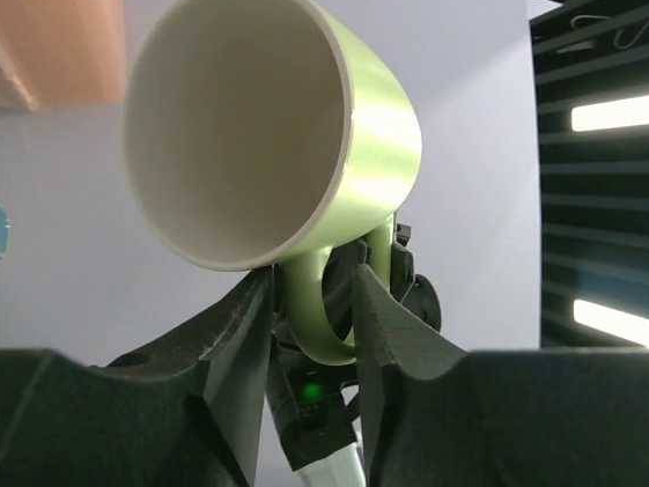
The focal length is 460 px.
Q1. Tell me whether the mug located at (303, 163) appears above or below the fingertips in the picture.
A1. above

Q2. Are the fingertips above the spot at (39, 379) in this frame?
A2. yes

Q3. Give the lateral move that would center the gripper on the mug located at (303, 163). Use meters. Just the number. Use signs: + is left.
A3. 0.005

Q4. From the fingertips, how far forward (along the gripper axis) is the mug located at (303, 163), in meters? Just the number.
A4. 0.059

